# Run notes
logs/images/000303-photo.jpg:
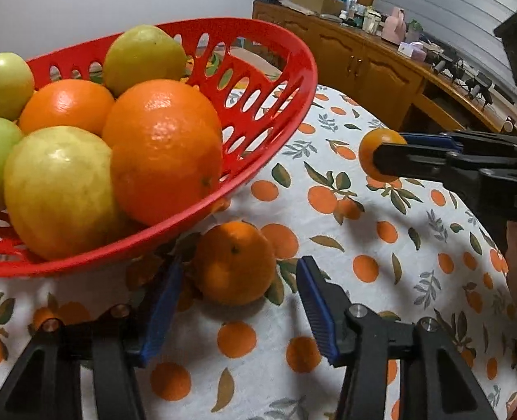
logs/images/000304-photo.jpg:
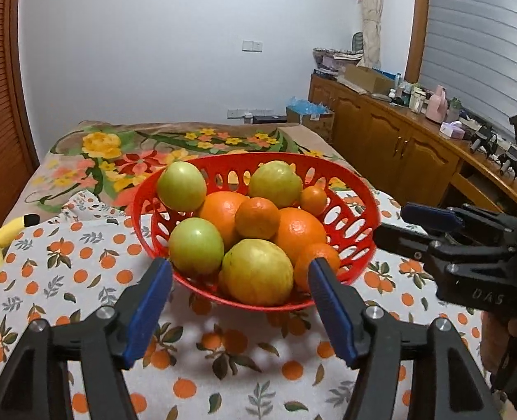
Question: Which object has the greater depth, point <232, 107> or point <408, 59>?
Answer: Point <232, 107>.

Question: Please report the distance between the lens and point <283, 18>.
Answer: 164.7cm.

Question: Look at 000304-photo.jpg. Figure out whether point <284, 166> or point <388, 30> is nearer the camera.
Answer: Point <284, 166>.

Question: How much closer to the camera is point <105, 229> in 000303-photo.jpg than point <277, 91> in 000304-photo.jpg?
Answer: 199.7cm.

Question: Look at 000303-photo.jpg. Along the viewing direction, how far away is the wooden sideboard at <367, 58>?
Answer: 106.7cm.

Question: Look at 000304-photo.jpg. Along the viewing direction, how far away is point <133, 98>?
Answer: 170.5cm.

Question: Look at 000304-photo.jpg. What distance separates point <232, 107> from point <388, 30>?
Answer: 154.8cm.

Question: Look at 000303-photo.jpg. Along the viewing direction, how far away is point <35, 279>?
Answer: 11.1cm.

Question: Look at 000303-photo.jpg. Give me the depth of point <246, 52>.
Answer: 117.2cm.

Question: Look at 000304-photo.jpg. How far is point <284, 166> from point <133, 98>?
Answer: 193.7cm.

